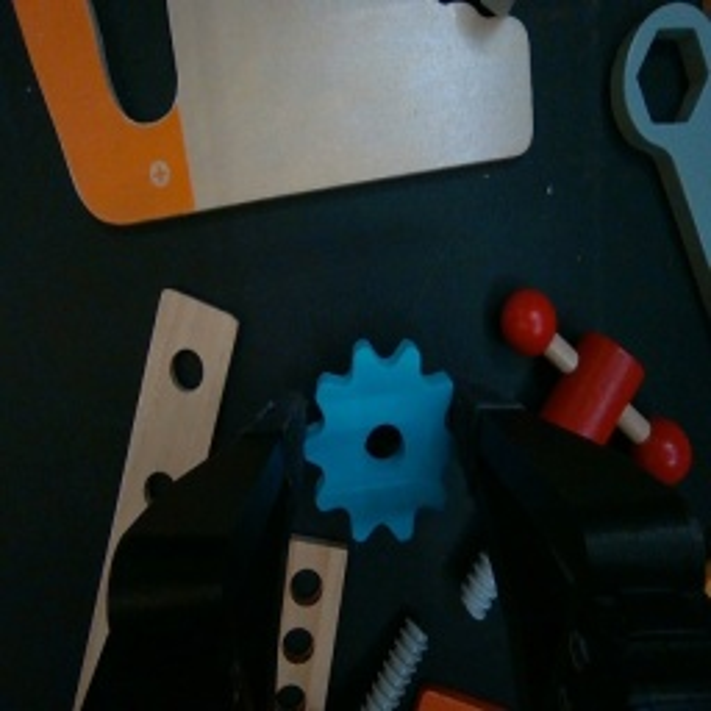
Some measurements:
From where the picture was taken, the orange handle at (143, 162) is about 0.151 m away.
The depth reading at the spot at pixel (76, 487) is 0.165 m.
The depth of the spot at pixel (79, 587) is 0.168 m.
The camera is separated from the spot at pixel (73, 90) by 0.146 m.
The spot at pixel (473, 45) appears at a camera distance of 0.161 m.
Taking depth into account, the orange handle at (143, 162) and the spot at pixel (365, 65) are 0.083 m apart.
